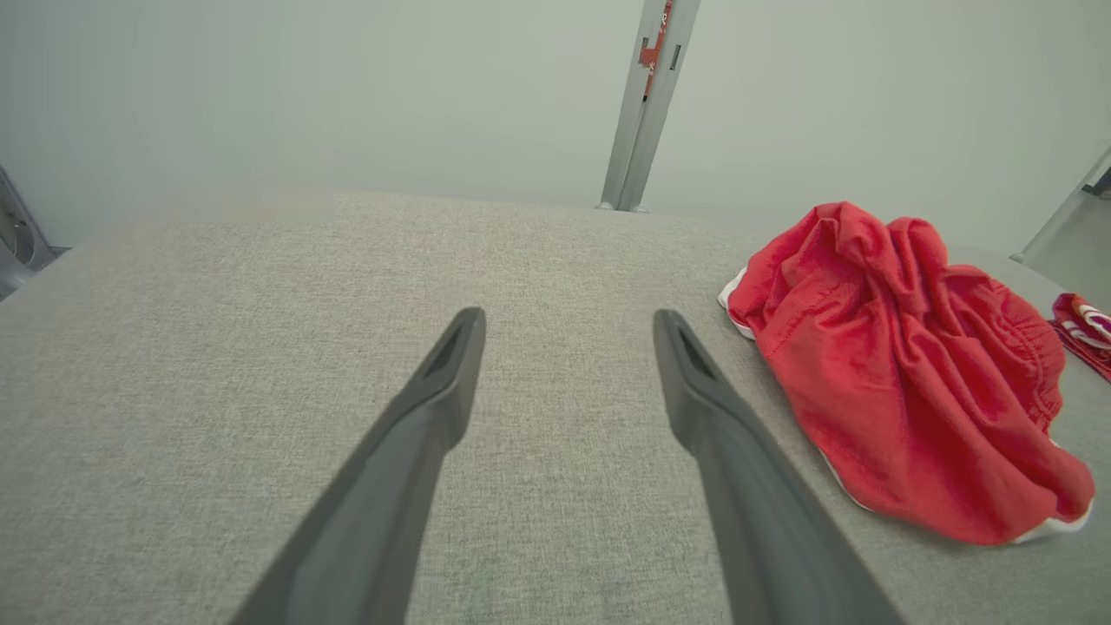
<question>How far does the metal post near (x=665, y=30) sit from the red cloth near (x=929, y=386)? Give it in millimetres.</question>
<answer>590</answer>
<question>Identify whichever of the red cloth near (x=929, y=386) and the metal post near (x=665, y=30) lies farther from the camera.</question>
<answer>metal post</answer>
